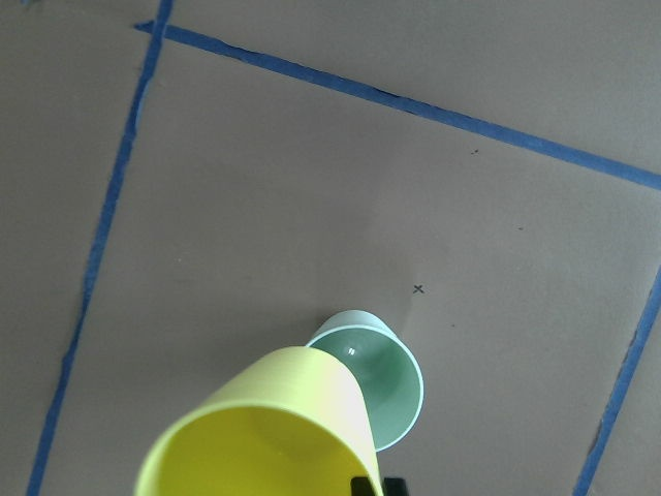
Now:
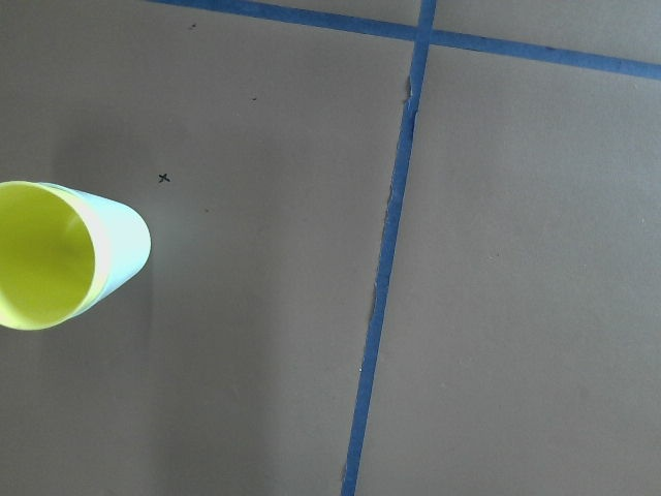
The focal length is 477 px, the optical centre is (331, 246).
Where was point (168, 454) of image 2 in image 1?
out of view
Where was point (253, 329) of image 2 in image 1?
[476, 443]
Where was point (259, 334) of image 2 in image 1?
[481, 449]
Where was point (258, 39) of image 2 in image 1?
[536, 173]
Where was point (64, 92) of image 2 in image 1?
[338, 194]
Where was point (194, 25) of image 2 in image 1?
[476, 150]
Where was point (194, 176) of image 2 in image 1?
[448, 292]
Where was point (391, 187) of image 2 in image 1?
[636, 331]
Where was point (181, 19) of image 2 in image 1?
[465, 143]
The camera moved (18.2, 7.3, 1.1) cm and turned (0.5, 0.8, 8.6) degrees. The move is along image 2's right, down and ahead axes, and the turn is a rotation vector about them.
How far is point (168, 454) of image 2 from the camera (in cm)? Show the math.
Match in image 1: out of view, so can't triangulate
Estimated depth ~ 35.5 cm
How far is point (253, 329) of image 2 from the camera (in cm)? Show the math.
Match in image 1: (476, 443)
Lens distortion: small
With the camera's turn undone = (476, 443) rotated by (-0.5, -0.8, -8.6) degrees = (497, 424)
Disparity in x = 497 - 253 = 244 px
Pixels from centre = 497 - 331 = 166 px
Depth = (focal length * move right - pixels from centre * move ahead) / disparity = (477 * 18.2 - 166 * 1.1) / 244 = (8681.4 - 182.6) / 244 = 8498.8 / 244 = 34.8 cm
